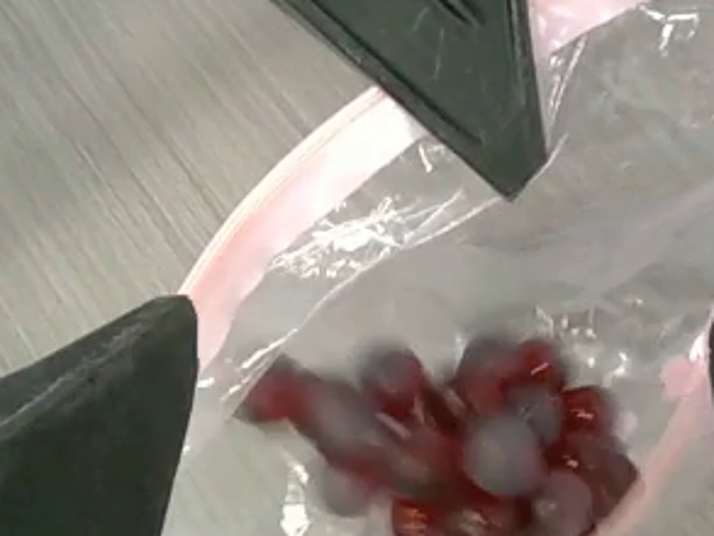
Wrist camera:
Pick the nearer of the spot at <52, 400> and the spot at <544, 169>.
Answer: The spot at <52, 400>.
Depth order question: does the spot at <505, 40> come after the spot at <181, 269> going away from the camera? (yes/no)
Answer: no
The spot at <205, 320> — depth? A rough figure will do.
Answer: Around 217 mm.
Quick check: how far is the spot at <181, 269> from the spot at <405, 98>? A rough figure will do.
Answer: About 354 mm, straight-line.
